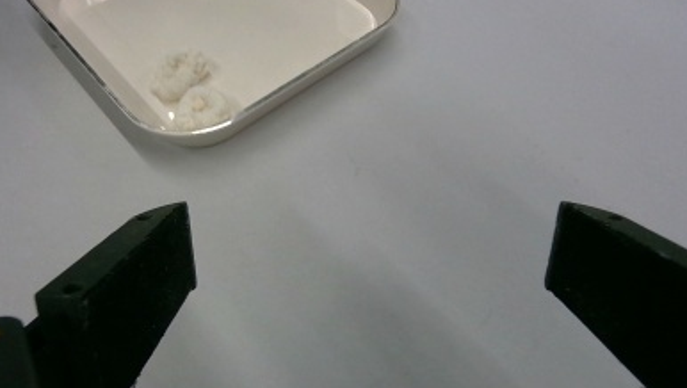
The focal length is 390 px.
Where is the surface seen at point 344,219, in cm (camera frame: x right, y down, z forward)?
(0.0, 1.0, 15.8)

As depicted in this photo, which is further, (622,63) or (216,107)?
(622,63)

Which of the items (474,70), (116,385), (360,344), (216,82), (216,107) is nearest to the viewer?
(116,385)

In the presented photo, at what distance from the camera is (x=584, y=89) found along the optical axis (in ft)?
0.688

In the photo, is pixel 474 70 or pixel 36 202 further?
pixel 474 70

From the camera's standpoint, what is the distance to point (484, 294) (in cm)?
14.9

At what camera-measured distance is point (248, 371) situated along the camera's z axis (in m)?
0.128

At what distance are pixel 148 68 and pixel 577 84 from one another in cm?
22.3

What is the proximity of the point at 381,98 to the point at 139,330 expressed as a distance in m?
0.153

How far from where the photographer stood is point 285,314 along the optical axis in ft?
0.452

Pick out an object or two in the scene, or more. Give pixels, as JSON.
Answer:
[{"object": "tray", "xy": [367, 31]}]

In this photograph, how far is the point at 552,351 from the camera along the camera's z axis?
0.141m

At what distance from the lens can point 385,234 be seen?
0.157 metres

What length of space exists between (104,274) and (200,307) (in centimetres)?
8.1

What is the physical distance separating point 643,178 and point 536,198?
58mm

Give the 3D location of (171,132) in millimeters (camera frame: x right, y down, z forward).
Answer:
(-66, -24, 147)

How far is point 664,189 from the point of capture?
183mm

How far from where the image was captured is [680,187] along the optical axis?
184 mm
